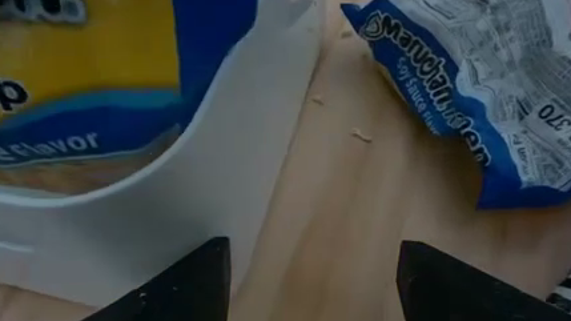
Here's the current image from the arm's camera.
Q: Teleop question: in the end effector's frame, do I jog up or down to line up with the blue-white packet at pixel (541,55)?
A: Up.
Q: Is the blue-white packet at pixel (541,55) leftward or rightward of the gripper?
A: right
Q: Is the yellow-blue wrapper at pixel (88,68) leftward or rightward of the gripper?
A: left
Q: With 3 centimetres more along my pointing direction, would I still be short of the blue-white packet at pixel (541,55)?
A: Yes.
